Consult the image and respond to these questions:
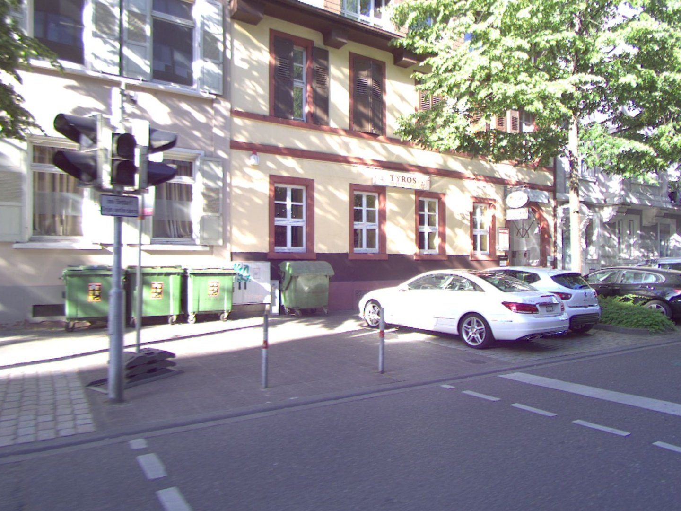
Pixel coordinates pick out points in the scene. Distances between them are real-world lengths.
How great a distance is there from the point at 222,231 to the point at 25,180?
14.8 ft

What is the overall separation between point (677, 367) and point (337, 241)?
9.04 m

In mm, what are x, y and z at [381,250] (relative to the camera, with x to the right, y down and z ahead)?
(1335, -155, 15290)

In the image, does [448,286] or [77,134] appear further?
[448,286]

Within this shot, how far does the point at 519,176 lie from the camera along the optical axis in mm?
19400

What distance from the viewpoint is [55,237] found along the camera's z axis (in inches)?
403

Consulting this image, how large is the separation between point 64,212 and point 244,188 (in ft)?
14.4

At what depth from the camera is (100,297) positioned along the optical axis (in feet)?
32.2

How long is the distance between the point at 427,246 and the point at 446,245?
69 centimetres

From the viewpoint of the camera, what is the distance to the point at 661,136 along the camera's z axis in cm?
1118

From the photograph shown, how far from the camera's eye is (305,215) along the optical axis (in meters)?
13.7

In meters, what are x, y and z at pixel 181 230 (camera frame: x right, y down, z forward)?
(-4.21, -0.64, 12.11)

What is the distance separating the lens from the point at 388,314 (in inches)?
413

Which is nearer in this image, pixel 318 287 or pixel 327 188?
pixel 318 287

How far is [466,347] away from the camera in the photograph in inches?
342

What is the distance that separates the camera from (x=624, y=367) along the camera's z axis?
7184 mm

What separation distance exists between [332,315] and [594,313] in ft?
20.4

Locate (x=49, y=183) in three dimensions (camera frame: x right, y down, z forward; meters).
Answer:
(-6.76, -1.60, 10.51)

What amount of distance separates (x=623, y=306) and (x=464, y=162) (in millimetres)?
7740

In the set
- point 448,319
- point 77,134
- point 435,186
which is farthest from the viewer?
point 435,186

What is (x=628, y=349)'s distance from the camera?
8.77 m

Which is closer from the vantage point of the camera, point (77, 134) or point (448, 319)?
point (77, 134)

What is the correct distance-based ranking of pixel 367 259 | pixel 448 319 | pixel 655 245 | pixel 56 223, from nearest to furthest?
pixel 448 319 < pixel 56 223 < pixel 367 259 < pixel 655 245
